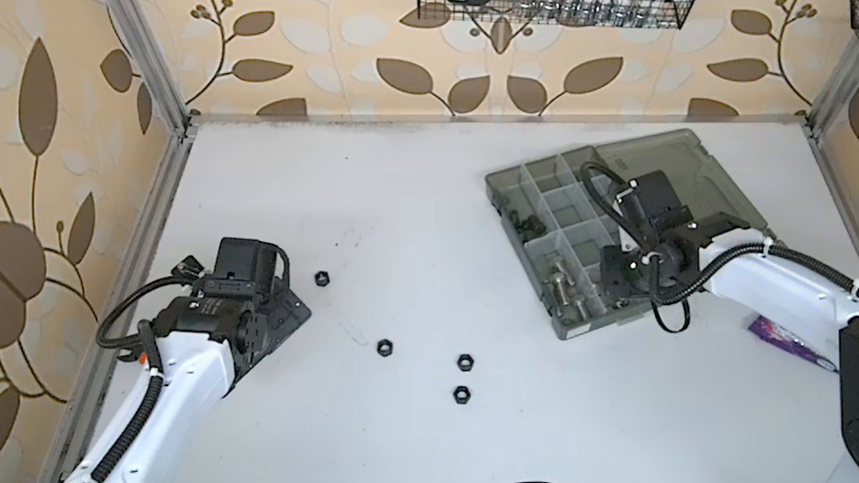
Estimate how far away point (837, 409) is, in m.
0.516
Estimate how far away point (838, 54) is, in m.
1.161
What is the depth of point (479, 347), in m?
0.944
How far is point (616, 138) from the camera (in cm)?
119.5
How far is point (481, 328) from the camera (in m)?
0.969
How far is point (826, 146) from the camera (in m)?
1.253
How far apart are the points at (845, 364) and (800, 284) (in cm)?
8.7
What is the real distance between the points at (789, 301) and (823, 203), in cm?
64.6
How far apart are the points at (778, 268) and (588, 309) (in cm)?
40.6
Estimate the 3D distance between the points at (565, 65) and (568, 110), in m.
0.106
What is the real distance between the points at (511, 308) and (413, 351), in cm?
15.2
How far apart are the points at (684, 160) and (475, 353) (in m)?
0.516
